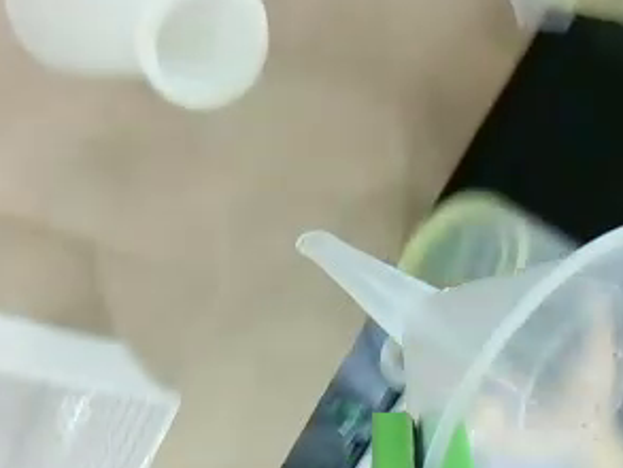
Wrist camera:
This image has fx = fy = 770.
Is a funnel visible?
Answer: yes
How far into the scene is point (81, 11), counting from the camera?
Answer: roughly 303 mm
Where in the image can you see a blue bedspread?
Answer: I don't see a blue bedspread.
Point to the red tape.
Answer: There isn't a red tape in this view.
